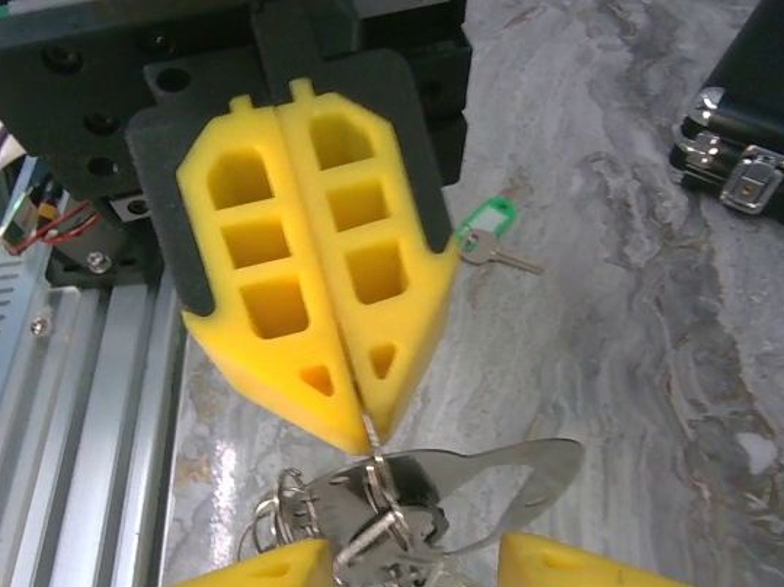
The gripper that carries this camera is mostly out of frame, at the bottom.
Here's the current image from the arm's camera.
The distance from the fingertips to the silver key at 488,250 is 279 mm.
